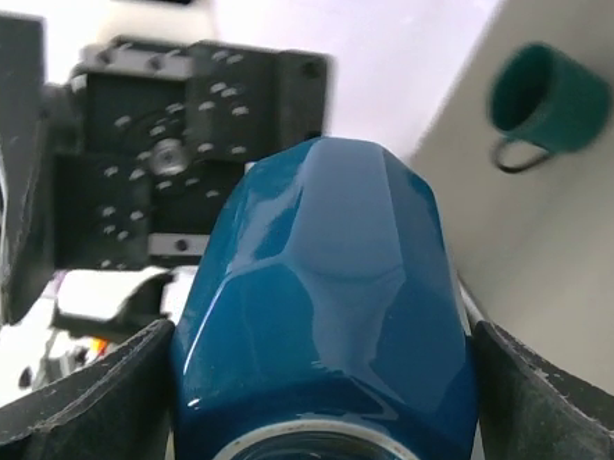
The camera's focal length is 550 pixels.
[request] How wide is the dark green cup, for grasping purposes?
[reply] approximately 10.7 cm
[request] Which is further off, the dark green cup or the blue mug?
[reply] the dark green cup
